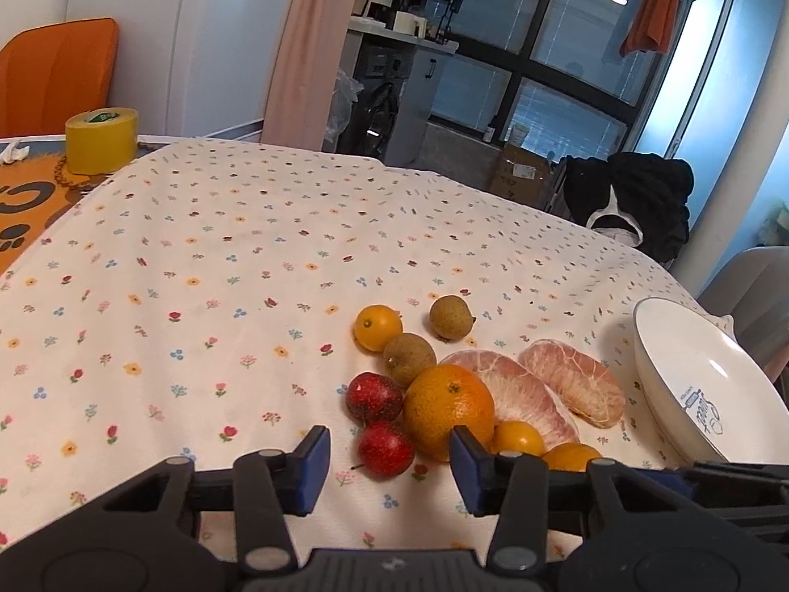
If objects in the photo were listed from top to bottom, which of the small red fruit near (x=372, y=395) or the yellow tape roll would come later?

The small red fruit

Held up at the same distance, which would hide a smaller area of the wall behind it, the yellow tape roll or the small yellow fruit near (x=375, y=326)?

The small yellow fruit

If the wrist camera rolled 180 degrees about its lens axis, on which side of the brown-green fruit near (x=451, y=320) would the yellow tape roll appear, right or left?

Right

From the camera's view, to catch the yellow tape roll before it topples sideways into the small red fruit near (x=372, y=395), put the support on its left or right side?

Right

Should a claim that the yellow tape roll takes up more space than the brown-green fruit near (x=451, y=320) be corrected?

No

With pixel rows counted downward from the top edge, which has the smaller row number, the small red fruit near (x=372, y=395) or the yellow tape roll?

The yellow tape roll

